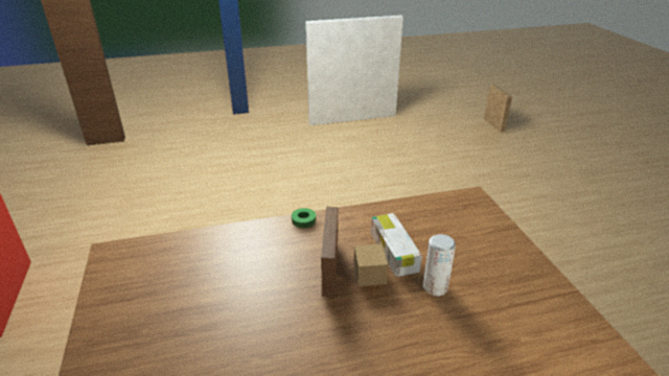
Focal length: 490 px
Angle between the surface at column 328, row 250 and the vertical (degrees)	89 deg
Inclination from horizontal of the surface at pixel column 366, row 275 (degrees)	90 deg
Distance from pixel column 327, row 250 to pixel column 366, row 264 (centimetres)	10 cm
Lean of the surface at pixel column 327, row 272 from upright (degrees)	0 deg
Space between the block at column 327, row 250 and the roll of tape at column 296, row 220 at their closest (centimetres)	8 cm
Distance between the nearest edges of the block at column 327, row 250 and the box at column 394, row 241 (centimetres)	9 cm
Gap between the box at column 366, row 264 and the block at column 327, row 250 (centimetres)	4 cm
